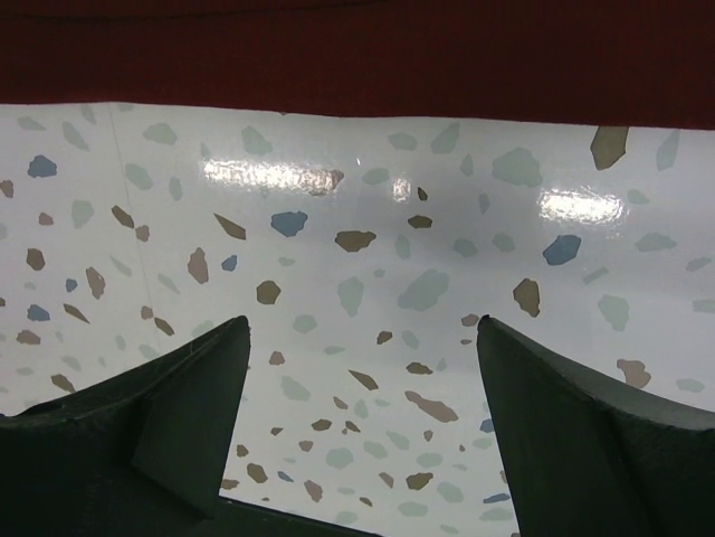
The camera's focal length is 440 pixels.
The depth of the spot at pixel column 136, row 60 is 183 mm.
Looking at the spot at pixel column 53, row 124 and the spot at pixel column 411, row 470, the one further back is the spot at pixel column 411, row 470.
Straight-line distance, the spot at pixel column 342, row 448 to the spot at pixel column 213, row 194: 165 mm.
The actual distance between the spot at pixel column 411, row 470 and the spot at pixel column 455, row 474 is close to 26 mm.
